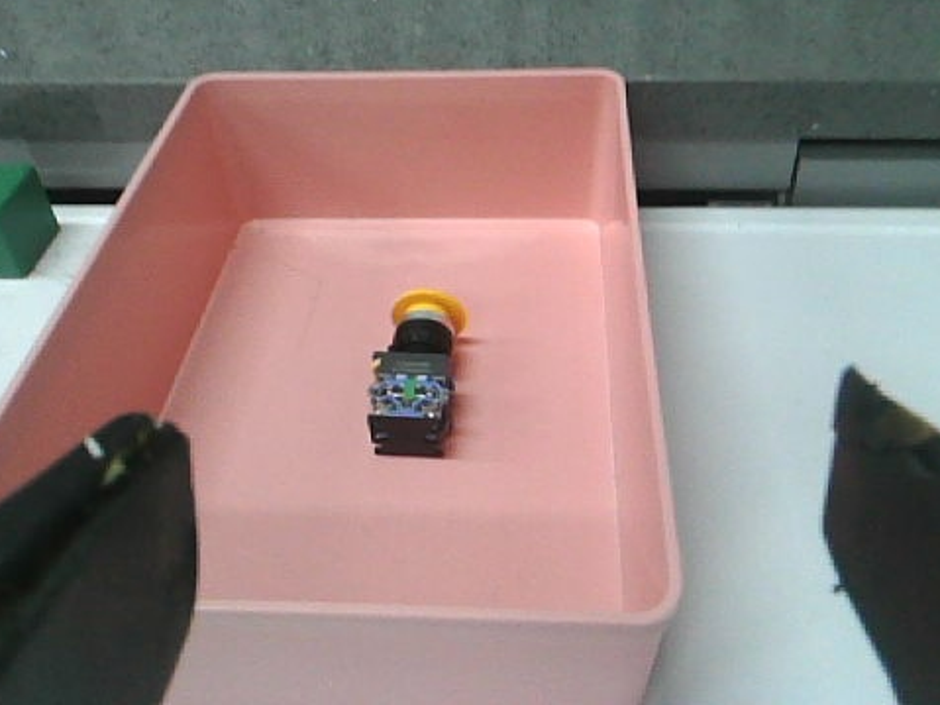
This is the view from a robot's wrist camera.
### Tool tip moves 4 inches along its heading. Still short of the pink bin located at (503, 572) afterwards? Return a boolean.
True

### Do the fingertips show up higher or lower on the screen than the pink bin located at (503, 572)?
Higher

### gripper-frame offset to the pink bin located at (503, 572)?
0.2 inches right, 8.2 inches down, 8.8 inches forward

